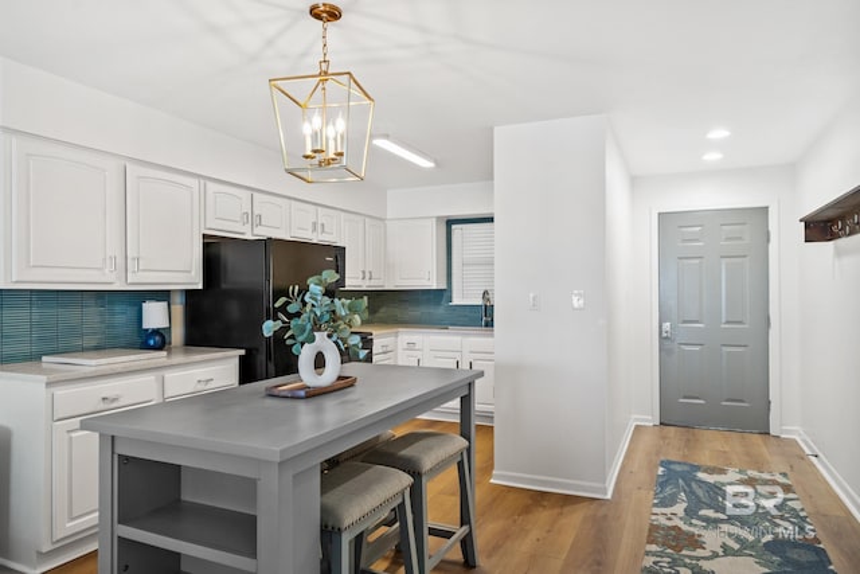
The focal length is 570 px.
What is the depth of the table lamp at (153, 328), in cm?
354.1
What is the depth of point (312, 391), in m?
2.19
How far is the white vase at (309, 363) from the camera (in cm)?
219.3
